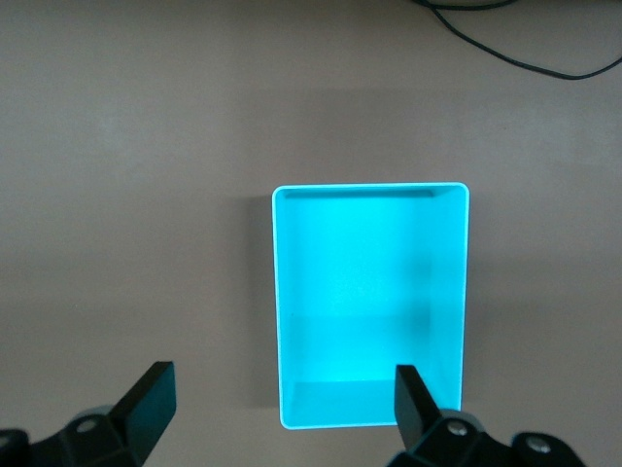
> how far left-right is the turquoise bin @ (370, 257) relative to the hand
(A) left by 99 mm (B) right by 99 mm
(B)
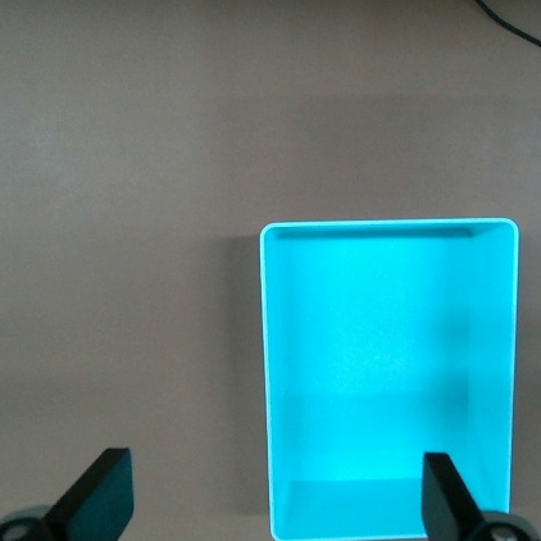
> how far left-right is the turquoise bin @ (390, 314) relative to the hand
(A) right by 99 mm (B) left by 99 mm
(A)
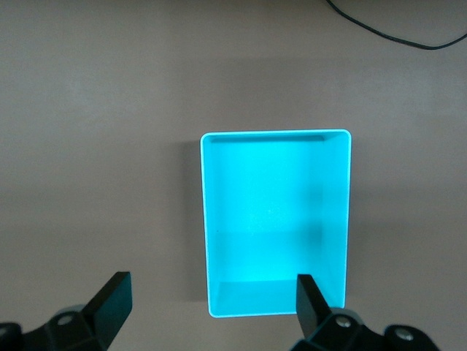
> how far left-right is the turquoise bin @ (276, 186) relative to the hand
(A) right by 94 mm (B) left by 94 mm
(A)
